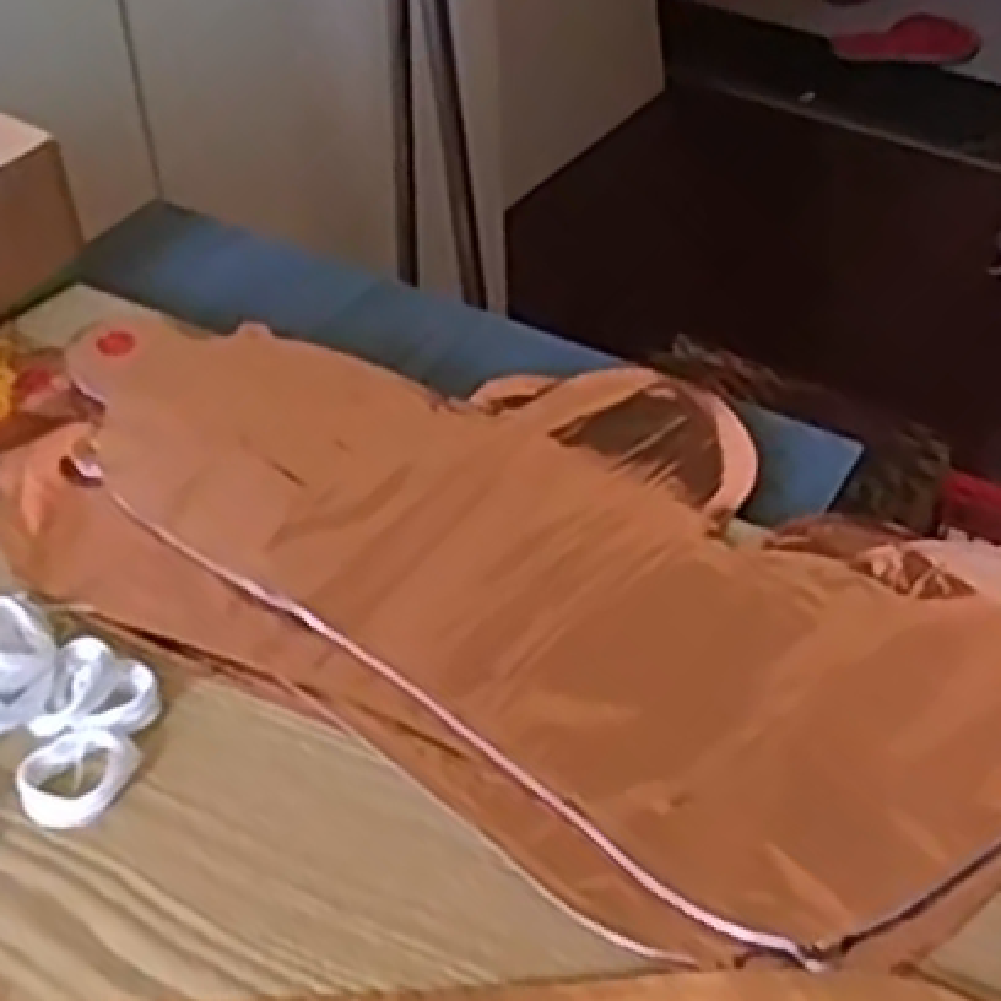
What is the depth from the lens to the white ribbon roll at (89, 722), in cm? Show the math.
Edges: (120, 653), (48, 829)
Physical size parallel to the image plane ≈ 6.2 cm
Size in the image = √((120 − 48)² + (829 − 653)²) = 190 px
Focal length ≈ 1500 px
Distance from the camera = focal length × physical size / size in the image = 1500 × 6.2 / 190 = 48.9 cm
